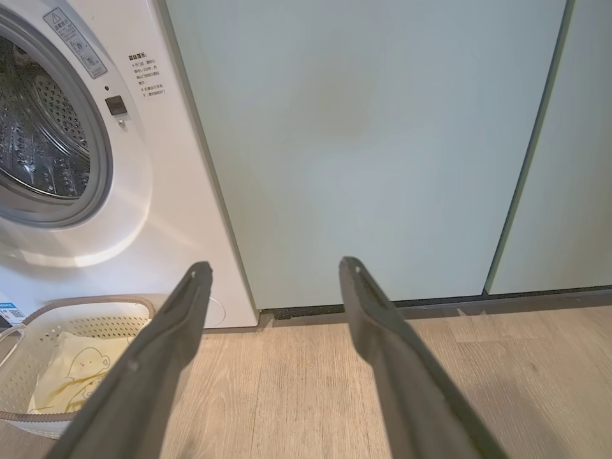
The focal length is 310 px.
Find the basket and give the pixel.
Answer:
column 92, row 303
Along the viewing direction, how far away is the spot at column 470, row 23? A rough figure will do.
Answer:
33 cm
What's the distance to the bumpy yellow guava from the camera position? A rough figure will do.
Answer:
Not in frame
What's the camera depth reading for the spot at column 35, row 14? A rough figure will do.
Answer:
32 cm
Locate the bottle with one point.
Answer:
Not in the image
Locate the clothes with one point.
Answer:
column 74, row 369
